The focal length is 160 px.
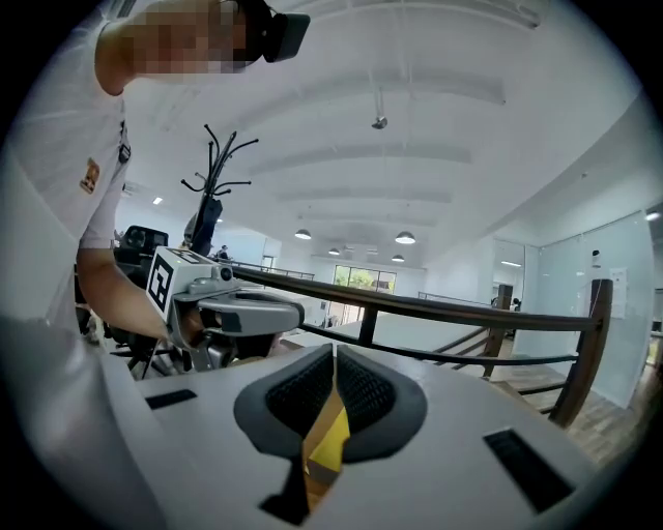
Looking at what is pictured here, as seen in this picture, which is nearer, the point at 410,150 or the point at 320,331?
the point at 320,331

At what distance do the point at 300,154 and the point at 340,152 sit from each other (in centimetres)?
104.2

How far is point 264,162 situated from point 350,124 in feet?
8.90

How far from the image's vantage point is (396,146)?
2821 mm

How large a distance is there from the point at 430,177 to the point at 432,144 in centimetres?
108.5

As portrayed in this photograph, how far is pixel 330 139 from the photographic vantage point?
2.96m

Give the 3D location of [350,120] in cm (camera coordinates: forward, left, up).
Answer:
(241.1, -35.2, 287.0)

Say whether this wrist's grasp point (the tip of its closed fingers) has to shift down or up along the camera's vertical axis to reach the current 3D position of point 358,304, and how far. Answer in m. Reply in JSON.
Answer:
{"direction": "down", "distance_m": 0.124}

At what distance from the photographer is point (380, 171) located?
12.178ft

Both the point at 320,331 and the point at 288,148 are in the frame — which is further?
the point at 288,148

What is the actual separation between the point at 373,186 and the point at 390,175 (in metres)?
0.70

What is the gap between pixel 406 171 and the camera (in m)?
3.47

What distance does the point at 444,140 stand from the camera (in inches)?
88.96

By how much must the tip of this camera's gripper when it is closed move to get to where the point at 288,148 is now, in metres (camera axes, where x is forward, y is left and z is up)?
(3.233, 1.110, 3.038)

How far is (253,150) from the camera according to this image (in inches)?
134.21

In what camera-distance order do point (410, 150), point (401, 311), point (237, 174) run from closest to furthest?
point (401, 311) → point (410, 150) → point (237, 174)

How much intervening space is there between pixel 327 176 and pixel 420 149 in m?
2.61

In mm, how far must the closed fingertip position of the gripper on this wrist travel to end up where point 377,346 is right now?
724

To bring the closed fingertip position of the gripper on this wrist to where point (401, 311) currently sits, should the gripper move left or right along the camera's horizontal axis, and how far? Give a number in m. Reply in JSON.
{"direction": "right", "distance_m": 0.325}

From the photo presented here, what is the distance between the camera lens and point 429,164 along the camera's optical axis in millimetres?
3016

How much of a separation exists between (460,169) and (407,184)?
1487 millimetres

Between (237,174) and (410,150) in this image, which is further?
(237,174)

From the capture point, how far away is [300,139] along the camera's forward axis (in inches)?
119.32

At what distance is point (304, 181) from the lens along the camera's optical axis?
15.312ft

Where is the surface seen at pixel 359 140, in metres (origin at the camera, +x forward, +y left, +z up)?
(2.868, -0.597, 2.772)

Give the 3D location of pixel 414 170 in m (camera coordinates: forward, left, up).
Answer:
(3.355, -2.087, 2.449)

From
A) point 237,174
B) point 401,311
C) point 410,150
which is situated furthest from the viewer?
point 237,174
